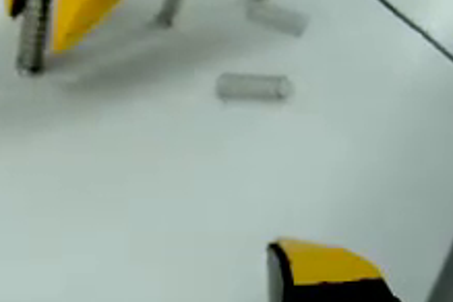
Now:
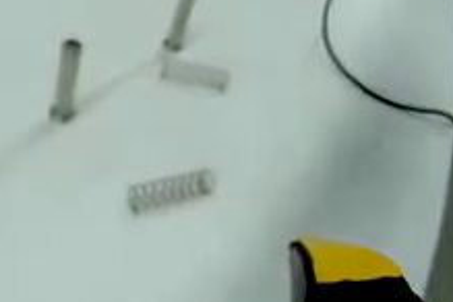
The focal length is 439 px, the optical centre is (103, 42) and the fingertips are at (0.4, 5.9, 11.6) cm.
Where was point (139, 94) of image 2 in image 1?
[230, 21]
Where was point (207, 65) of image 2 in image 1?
[291, 10]
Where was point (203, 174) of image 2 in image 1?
[282, 81]
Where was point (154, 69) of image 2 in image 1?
[241, 8]
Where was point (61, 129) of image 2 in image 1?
[164, 32]
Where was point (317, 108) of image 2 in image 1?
[379, 66]
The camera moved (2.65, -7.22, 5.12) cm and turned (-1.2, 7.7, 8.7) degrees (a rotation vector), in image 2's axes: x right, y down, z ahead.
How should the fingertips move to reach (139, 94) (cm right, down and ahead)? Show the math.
Match in image 1: (230, 21)
Lens distortion: small
With the camera's turn undone = (230, 21) rotated by (1.2, -7.7, -8.7) degrees = (163, -2)
Parallax in y = -2 − 94 = -96 px
Pixels from centre = -2 − 42 = -44 px
Depth = (focal length × move down − pixels from centre × move ahead) / parallax = (439 × (-7.22) − (-44) × 5.12) / (-96) = (-3169.58 − (-225.28)) / (-96) = -2944.3 / (-96) = 30.7 cm
Right of the camera = (x − centre x) × depth / focal length = (139 − 103) × 30.7 / 439 = 2.5 cm
Down from the camera = (y − centre y) × depth / focal length = (94 − 42) × 30.7 / 439 = 3.6 cm
Offset = (right, down, depth) − fingertips = (2.5, 3.6, 30.7) − (0.4, 5.9, 11.6) = (2.1, -2.3, 19.1) cm
Between the fingers? no
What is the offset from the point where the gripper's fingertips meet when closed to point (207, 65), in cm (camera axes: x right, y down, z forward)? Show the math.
Match in image 1: (291, 10)
Lens distortion: large, but it has little effect on this depth
With the camera's turn undone = (291, 10) rotated by (1.2, -7.7, -8.7) degrees = (218, -20)
Parallax in y = -20 − 65 = -85 px
Pixels from centre = -20 − 42 = -62 px
Depth = (focal length × move down − pixels from centre × move ahead) / parallax = (439 × (-7.22) − (-62) × 5.12) / (-85) = (-3169.58 − (-317.44)) / (-85) = -2852.14 / (-85) = 33.6 cm
Right of the camera ≈ 8.2 cm
Down from the camera ≈ 1.8 cm
Offset = (right, down, depth) − fingertips = (8.2, 1.8, 33.6) − (0.4, 5.9, 11.6) = (7.8, -4.1, 22.0) cm
Between the fingers? no
